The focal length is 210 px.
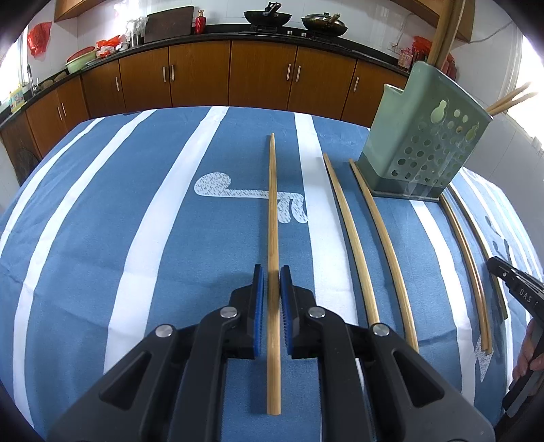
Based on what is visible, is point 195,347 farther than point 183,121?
No

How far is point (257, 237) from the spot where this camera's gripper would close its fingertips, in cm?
3.1

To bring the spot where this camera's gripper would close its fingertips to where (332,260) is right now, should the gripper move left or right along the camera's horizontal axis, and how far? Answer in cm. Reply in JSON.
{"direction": "right", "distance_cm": 4.4}

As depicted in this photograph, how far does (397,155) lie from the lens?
6.28 inches

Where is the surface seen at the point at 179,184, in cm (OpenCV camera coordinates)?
(-8.4, -3.4, 17.4)

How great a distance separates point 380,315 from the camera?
0.387 ft

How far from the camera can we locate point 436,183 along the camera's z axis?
0.620 ft

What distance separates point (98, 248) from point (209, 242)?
3.74 inches

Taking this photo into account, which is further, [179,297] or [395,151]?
[395,151]

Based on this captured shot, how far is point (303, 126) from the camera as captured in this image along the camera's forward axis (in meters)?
0.27

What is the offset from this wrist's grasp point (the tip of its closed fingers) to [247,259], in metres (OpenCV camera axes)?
(-0.016, -0.010, 0.006)

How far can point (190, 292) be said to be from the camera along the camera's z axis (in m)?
0.12

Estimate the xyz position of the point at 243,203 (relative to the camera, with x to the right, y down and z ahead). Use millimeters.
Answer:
(-22, -15, 167)

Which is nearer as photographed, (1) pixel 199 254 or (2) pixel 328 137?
(1) pixel 199 254

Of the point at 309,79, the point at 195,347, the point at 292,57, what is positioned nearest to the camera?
the point at 195,347

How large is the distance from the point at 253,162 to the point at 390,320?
0.19 meters

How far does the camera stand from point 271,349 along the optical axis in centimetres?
9.9

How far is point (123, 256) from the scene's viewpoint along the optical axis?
0.400 feet

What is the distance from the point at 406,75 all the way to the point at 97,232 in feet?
5.44

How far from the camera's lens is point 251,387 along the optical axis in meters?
0.09

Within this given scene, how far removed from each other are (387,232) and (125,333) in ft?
0.71

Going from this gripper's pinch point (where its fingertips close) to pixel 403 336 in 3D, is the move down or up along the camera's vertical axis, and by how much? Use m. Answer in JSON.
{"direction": "down", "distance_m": 0.044}

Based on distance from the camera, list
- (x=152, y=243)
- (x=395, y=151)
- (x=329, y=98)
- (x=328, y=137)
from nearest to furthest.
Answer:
(x=152, y=243) → (x=395, y=151) → (x=328, y=137) → (x=329, y=98)

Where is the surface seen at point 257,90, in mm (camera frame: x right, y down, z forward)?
(-87, -799, 1087)

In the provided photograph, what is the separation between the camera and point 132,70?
2.721 feet

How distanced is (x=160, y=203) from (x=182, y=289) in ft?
0.26

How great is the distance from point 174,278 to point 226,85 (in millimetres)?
1277
